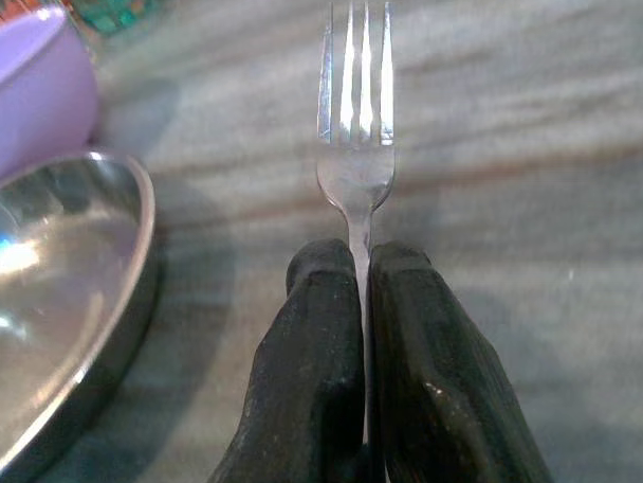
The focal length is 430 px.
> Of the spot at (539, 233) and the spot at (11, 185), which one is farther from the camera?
The spot at (11, 185)
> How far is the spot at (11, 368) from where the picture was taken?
0.155 m
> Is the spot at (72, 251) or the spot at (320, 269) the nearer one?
The spot at (320, 269)
